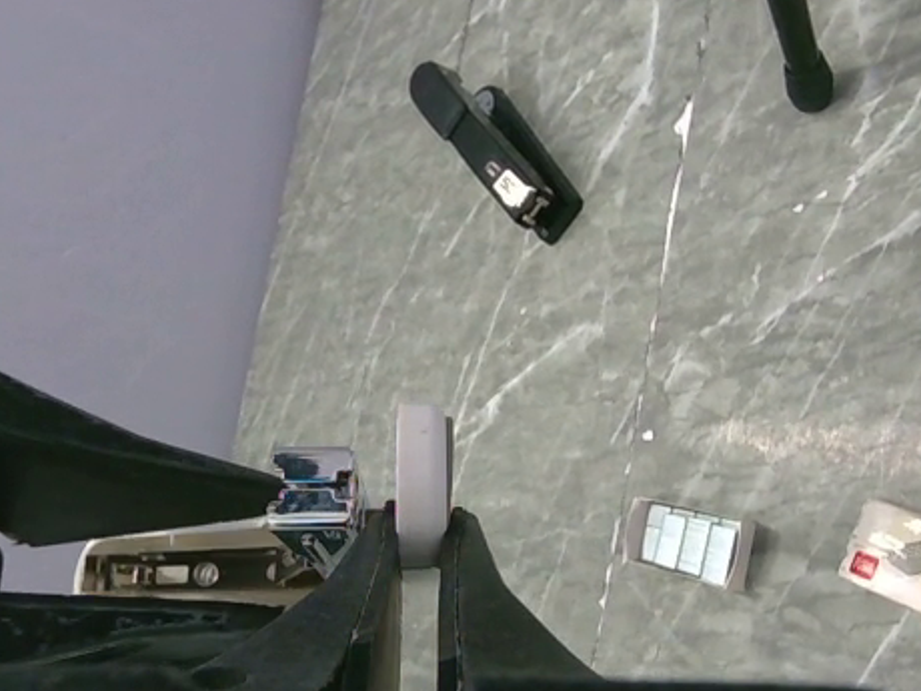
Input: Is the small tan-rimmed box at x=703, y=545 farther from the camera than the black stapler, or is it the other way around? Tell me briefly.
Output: The black stapler is further.
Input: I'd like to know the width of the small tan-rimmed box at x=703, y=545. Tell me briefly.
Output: Approximately 30 mm.
